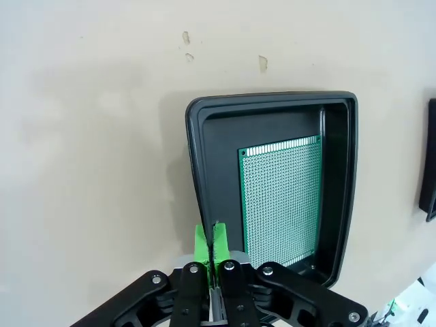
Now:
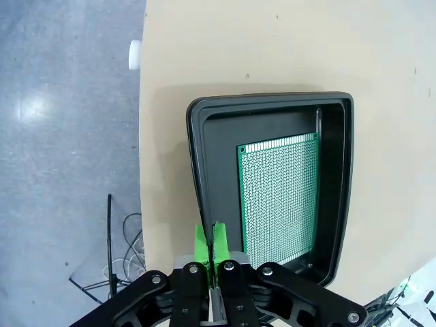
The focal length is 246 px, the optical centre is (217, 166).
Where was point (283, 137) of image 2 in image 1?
moved
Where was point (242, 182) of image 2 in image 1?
moved
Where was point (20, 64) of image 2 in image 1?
out of view
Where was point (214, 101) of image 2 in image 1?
moved
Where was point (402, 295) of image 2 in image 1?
[391, 313]
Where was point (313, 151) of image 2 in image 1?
moved
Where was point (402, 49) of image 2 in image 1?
[131, 16]
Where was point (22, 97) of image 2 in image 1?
out of view
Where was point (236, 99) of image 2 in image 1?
moved
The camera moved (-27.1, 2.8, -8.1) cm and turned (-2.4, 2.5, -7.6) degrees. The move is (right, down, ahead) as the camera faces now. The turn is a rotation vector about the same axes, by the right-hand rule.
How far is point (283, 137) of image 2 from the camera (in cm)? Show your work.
Match in image 1: it moved, so can't triangulate
Depth ≈ 17.1 cm
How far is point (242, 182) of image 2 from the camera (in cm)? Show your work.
Match in image 1: it moved, so can't triangulate
Depth ≈ 16.6 cm
